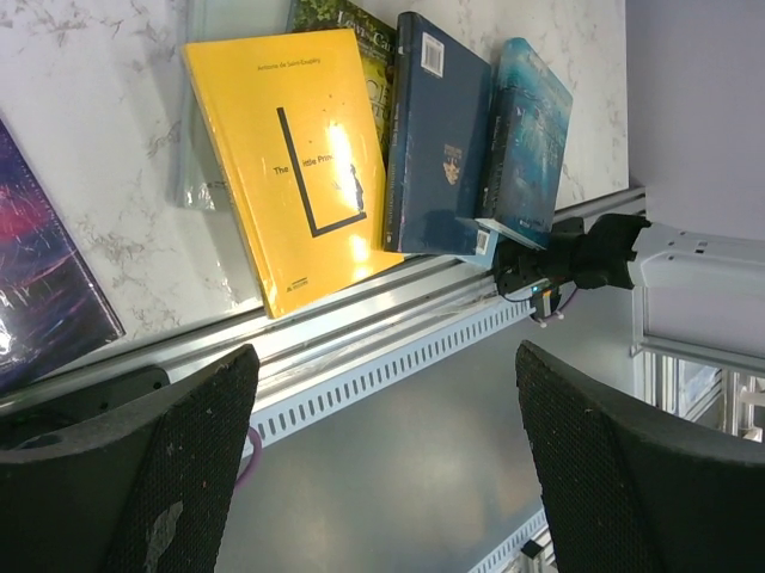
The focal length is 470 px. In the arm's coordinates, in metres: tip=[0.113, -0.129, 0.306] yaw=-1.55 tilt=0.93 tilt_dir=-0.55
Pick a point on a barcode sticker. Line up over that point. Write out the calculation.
Barcode sticker: pixel (432, 62)
Where the gripper would land: (179, 272)
Gap right in the image ≈ 0.224 m
Gap up in the image ≈ 0.192 m
Image right, in the arm's axes = (cos(yaw), sin(yaw)) = (cos(-1.55), sin(-1.55)) = (0.021, -1.000)
Image up, in the arm's axes = (-sin(yaw), cos(yaw)) = (1.000, 0.021)
Move = gap right × image right + gap up × image up = 0.224 × (0.021, -1.000) + 0.192 × (1.000, 0.021) = (0.197, -0.220) m
New position = tip + move = (0.113, -0.129) + (0.197, -0.220) = (0.310, -0.349) m
Distance to move = √(0.197² + (-0.220)²) = 0.295 m
Lined up to begin with (within 0.02 m)? 0.295 ≥ 0.02, so no
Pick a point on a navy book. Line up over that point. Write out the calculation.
Navy book: pixel (442, 88)
Where the gripper would land: (179, 272)
Gap right in the image ≈ 0.244 m
Gap up in the image ≈ 0.172 m
Image right, in the arm's axes = (cos(yaw), sin(yaw)) = (cos(-1.55), sin(-1.55)) = (0.021, -1.000)
Image up, in the arm's axes = (-sin(yaw), cos(yaw)) = (1.000, 0.021)
Move = gap right × image right + gap up × image up = 0.244 × (0.021, -1.000) + 0.172 × (1.000, 0.021) = (0.177, -0.240) m
New position = tip + move = (0.113, -0.129) + (0.177, -0.240) = (0.290, -0.369) m
Distance to move = √(0.177² + (-0.240)²) = 0.298 m
Lined up to begin with (within 0.02 m)? 0.298 ≥ 0.02, so no
